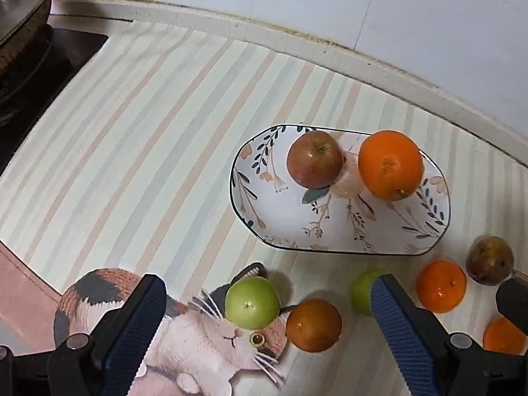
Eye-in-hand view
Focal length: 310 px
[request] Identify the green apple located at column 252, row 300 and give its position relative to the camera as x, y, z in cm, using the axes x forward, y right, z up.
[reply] 26.9, -1.3, -9.7
